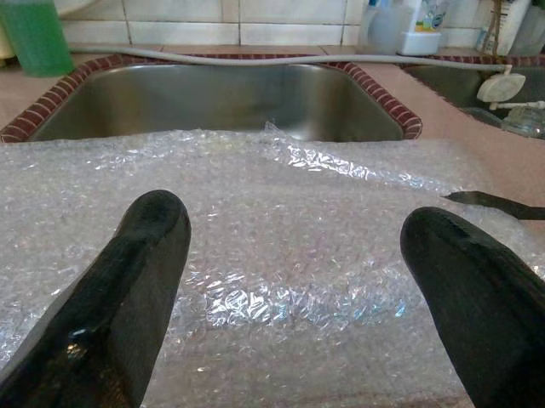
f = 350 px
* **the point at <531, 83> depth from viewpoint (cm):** 65
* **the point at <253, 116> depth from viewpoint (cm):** 62
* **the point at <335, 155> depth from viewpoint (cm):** 26
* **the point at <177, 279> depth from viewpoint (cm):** 9
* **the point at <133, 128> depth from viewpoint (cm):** 58
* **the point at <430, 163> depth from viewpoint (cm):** 26
